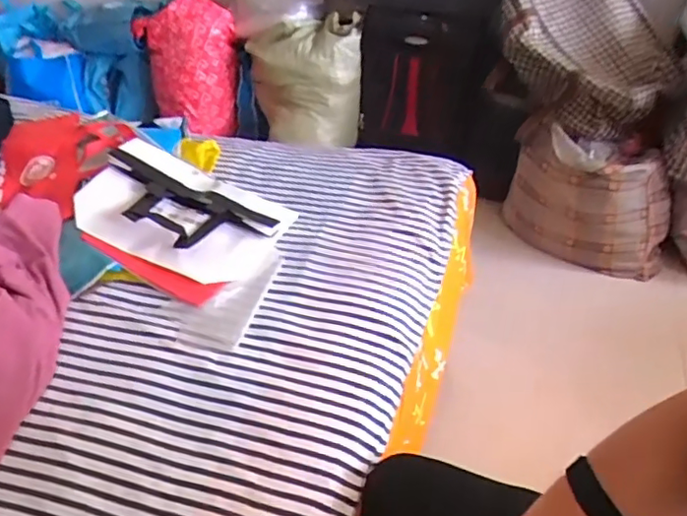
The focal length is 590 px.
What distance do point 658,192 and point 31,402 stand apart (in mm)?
1433

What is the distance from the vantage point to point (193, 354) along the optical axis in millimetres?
832

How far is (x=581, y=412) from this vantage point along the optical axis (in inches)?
58.01

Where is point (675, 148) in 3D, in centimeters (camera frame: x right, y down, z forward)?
(82.8, -27.3, 147.3)

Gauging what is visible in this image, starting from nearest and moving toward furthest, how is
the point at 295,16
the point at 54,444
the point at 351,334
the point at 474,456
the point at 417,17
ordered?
the point at 54,444
the point at 351,334
the point at 474,456
the point at 417,17
the point at 295,16

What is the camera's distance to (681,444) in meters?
0.40

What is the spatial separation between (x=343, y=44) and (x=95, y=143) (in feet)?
2.82

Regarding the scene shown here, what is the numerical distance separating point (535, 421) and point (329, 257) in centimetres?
80.9

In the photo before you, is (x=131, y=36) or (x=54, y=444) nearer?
(x=54, y=444)

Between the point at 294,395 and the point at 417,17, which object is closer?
the point at 294,395

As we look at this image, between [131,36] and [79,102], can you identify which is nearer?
[131,36]

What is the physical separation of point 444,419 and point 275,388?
819 mm

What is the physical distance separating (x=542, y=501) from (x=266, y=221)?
0.66 metres

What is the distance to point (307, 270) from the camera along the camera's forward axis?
37.93 inches

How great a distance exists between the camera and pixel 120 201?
1.01 metres

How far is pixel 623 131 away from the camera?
1.49m

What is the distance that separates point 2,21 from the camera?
210.1cm

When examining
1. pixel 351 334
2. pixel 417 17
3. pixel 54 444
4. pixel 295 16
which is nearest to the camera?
pixel 54 444

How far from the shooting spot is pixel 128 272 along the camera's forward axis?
0.95 metres

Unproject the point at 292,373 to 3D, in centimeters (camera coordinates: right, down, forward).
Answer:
(-6.9, 15.8, 80.9)

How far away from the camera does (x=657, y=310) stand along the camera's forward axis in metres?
1.53

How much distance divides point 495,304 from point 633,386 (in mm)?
389

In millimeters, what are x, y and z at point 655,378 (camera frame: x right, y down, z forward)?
(778, 301, 1477)
